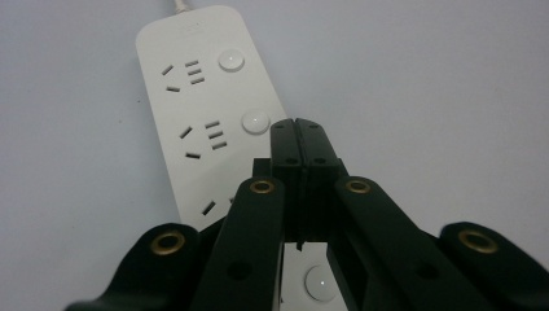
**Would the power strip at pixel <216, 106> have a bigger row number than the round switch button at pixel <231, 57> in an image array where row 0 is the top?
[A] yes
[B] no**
A

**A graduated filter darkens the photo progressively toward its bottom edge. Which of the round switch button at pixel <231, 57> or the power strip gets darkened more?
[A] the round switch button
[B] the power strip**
B

